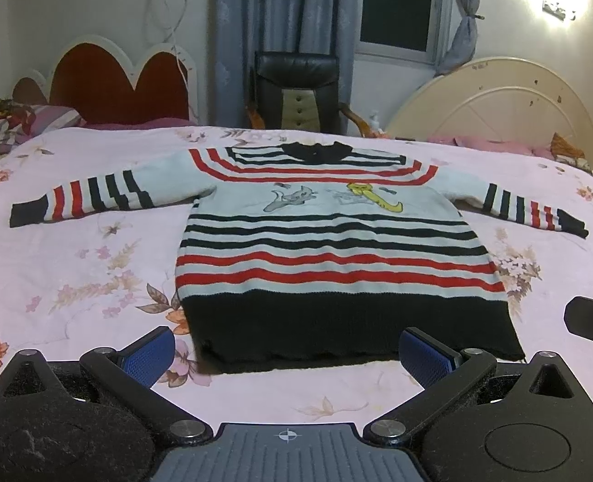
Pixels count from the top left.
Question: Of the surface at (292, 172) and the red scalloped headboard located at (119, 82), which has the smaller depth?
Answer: The surface at (292, 172)

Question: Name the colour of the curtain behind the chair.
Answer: Blue-grey

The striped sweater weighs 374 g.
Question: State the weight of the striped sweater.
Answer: 374 g

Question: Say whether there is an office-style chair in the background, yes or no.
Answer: Yes, there is.

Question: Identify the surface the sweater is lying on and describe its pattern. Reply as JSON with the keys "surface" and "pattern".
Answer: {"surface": "bed", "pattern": "floral"}

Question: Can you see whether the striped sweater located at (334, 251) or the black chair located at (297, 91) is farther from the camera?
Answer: The black chair

